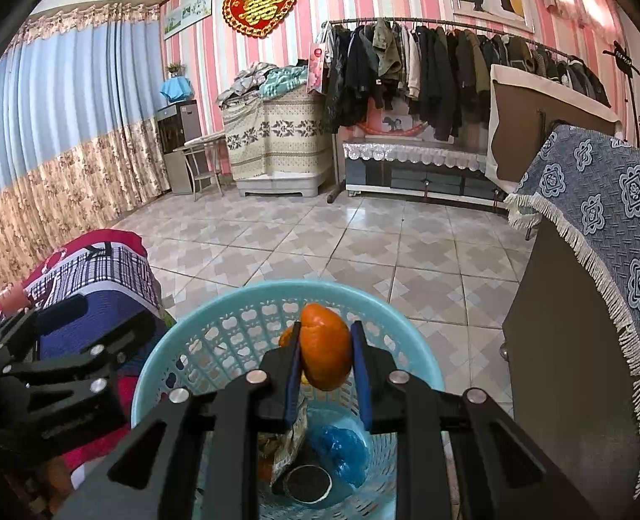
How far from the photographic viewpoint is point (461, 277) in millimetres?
997

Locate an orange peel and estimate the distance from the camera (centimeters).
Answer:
[325, 351], 9.9 centimeters

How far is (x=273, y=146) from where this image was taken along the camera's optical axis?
1.752 metres

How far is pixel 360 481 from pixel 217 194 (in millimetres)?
2470

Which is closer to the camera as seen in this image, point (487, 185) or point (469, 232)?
point (469, 232)

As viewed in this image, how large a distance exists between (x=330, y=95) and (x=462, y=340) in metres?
1.500

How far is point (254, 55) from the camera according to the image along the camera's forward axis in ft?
5.779

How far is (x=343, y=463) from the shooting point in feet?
0.885

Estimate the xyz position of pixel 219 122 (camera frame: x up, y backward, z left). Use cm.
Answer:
(142.4, -227.0, 104.8)

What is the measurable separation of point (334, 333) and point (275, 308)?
0.187 meters

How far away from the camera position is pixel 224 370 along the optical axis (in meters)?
0.262

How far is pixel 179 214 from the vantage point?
77.83 inches

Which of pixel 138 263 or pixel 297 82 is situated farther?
pixel 297 82

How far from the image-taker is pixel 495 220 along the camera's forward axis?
1.435 m

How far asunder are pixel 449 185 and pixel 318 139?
995 millimetres

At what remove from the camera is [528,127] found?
94.4 centimetres

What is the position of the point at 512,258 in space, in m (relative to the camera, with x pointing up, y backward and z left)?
(0.006, -1.069, -0.999)

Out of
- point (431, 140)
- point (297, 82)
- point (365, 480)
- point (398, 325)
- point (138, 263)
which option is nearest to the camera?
point (398, 325)
